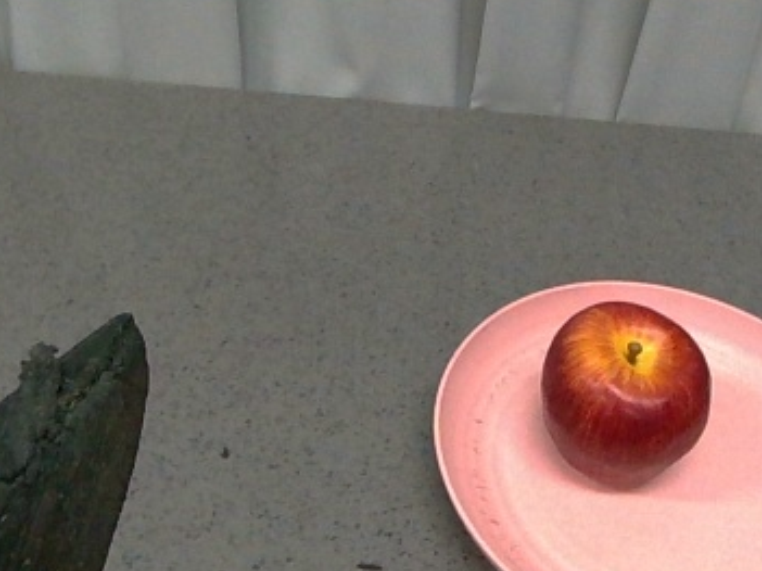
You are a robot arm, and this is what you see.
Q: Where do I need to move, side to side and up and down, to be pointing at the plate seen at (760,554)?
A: 0.147 m to the right and 0.277 m down in the gripper frame.
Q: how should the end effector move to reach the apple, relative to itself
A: Approximately 0.084 m to the right, 0.204 m down and 0.220 m forward.
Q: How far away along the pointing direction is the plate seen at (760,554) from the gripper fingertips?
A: Approximately 0.180 m.
